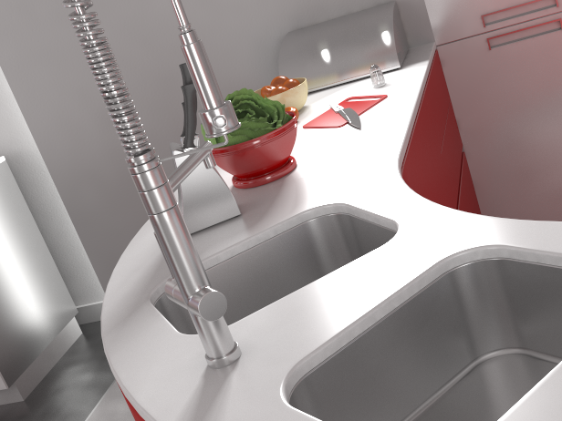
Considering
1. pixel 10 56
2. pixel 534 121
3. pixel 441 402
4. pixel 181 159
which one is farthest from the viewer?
pixel 10 56

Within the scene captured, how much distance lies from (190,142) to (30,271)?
84.5 inches

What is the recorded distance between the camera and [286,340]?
44.0 inches

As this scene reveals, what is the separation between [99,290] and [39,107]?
37.7 inches

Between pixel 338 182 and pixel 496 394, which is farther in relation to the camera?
pixel 338 182

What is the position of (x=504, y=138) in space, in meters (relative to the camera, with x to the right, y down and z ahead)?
(0.81, -0.26, 2.88)

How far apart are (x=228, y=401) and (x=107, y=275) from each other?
2.59 meters

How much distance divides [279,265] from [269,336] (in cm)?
45

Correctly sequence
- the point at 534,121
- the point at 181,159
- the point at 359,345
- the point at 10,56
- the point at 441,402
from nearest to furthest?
the point at 359,345 → the point at 441,402 → the point at 181,159 → the point at 534,121 → the point at 10,56

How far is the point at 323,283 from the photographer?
125cm

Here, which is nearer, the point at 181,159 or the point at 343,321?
the point at 343,321

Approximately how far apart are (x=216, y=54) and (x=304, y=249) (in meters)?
1.58

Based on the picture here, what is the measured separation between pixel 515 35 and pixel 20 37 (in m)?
1.85

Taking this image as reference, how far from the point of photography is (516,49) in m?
2.75

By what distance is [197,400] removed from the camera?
1.05m

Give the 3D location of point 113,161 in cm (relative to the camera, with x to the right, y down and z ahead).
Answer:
(-67, -19, 329)

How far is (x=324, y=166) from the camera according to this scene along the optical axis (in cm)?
184

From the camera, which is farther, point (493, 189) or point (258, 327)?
point (493, 189)

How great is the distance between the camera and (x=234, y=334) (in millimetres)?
1190

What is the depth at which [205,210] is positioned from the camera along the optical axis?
1.68 meters

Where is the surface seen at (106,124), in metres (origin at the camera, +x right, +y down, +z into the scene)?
(-0.68, -0.34, 3.24)

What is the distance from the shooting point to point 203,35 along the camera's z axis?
3.00m

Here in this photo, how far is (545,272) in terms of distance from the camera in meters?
1.11
